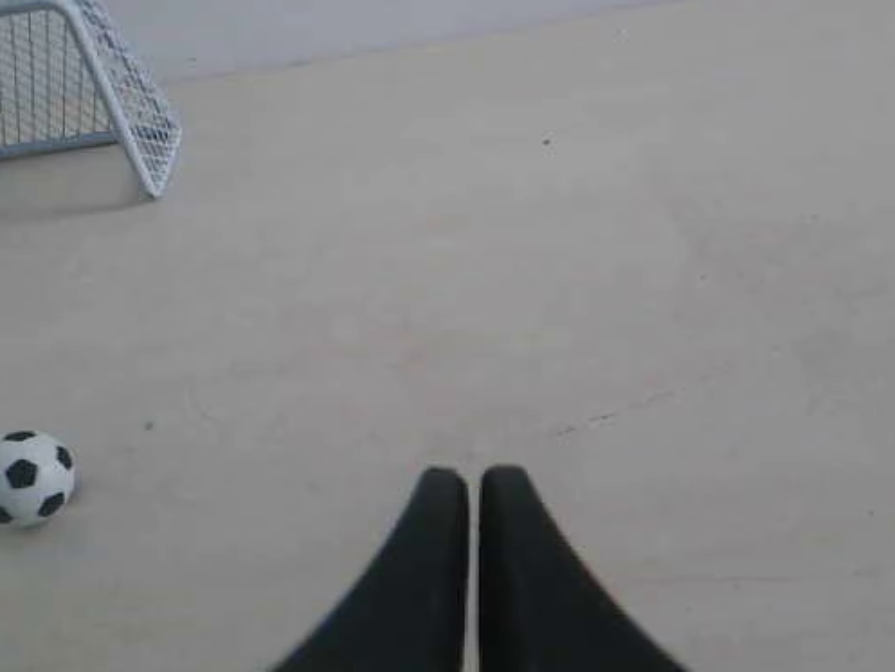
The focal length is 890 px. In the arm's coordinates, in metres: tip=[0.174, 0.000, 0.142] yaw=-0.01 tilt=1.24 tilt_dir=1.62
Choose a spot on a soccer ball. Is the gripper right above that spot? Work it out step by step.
Soccer ball: at (26, 480)
Going straight down, the gripper lands: below the image
Gap right in the image ≈ -0.184 m
Gap up in the image ≈ 0.136 m
Image right, in the arm's axes = (cos(yaw), sin(yaw)) = (cos(-0.01), sin(-0.01)) = (1.000, -0.010)
Image up, in the arm's axes = (-sin(yaw), cos(yaw)) = (0.010, 1.000)
Move = gap right · image right + gap up · image up = -0.184 · (1.000, -0.010) + 0.136 · (0.010, 1.000) = (-0.183, 0.138) m
Target = tip + move = (0.174, 0.000) + (-0.183, 0.138) = (-0.009, 0.138) m
Length of the move = √((-0.183)² + 0.138²) = 0.229 m
Lined up (within 0.02 m)? 0.229 ≥ 0.02, so no
